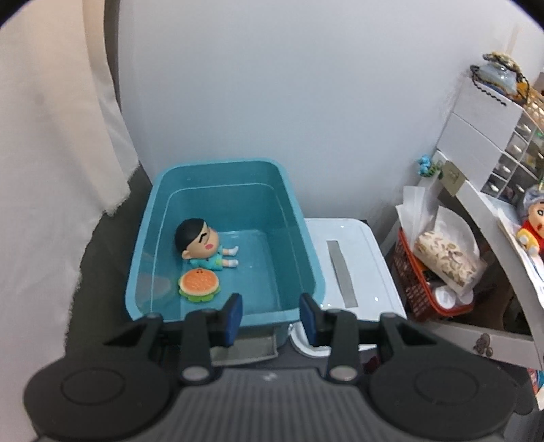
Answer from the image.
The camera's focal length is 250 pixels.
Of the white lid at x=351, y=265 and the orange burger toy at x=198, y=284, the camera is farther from the white lid.
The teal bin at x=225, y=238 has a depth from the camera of 46 cm.
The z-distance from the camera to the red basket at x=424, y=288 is 38 cm.
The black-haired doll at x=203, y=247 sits 36 cm from the camera.
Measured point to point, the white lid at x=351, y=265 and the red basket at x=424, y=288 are 14 cm apart.
